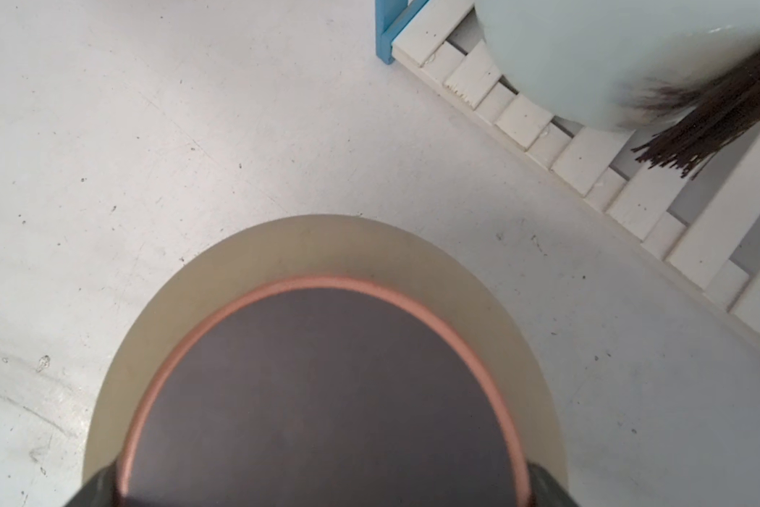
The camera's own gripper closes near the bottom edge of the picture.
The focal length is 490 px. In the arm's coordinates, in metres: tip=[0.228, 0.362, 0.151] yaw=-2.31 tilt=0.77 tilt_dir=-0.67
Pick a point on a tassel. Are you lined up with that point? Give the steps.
Tassel: pixel (729, 102)
Where the gripper would land, going straight down: (325, 494)
Offset right in the image ≈ 0.134 m
Offset up in the image ≈ 0.106 m
Image right, in the arm's axes = (cos(yaw), sin(yaw)) = (cos(-2.31), sin(-2.31)) = (-0.674, -0.739)
Image up, in the arm's axes = (-sin(yaw), cos(yaw)) = (0.739, -0.674)
Move = offset right × image right + offset up × image up = 0.134 × (-0.674, -0.739) + 0.106 × (0.739, -0.674) = (-0.012, -0.170) m
New position = tip + move = (0.228, 0.362) + (-0.012, -0.170) = (0.216, 0.192) m
Length of the move = √((-0.012)² + (-0.170)²) = 0.170 m
Lined up (within 0.02 m)? 0.170 ≥ 0.02, so no
